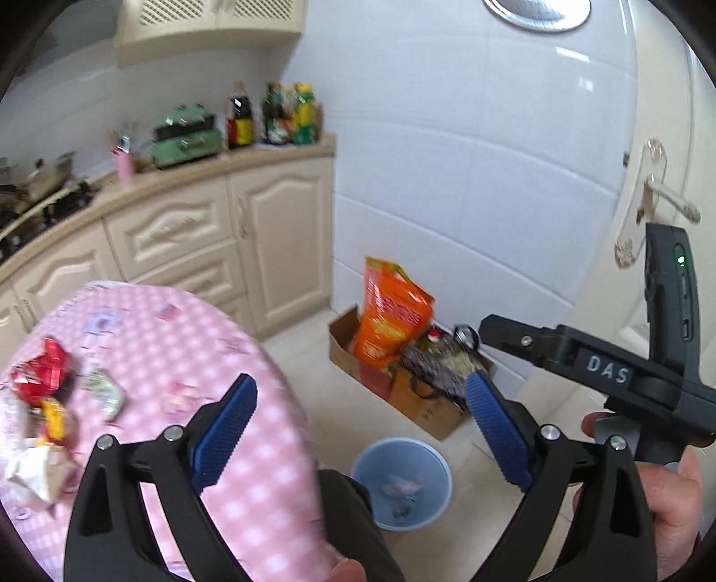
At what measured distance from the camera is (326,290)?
51.59 inches

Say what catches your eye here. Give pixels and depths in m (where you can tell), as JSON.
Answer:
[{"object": "pink checked bench", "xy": [188, 358], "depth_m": 0.234}, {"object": "blue bin", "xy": [402, 481], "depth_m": 0.694}, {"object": "yellow-and-red scrap", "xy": [56, 421]}, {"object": "orange bag", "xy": [392, 320], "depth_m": 0.948}, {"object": "red wrapper", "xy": [43, 372]}, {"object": "cardboard box", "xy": [421, 403]}]

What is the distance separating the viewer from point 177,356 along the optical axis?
0.23 meters

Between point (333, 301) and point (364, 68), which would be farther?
point (333, 301)

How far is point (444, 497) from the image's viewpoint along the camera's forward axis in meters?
0.52

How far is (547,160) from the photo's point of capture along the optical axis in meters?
0.46

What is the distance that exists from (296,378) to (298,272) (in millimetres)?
439

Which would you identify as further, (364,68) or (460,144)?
(364,68)

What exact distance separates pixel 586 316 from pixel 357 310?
0.86 m

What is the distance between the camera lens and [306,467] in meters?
0.17

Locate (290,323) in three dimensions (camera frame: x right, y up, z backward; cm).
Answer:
(-32.6, -11.1, -125.0)

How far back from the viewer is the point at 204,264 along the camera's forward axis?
79.5cm

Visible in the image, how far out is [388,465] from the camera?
69.4 cm

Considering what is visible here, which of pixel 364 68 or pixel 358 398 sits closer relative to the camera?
pixel 364 68

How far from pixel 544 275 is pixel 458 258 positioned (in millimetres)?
262

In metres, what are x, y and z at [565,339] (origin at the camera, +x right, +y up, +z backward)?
(0.078, -0.015, -0.082)

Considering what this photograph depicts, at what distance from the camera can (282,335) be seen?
1.25 m

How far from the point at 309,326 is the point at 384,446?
78.9cm
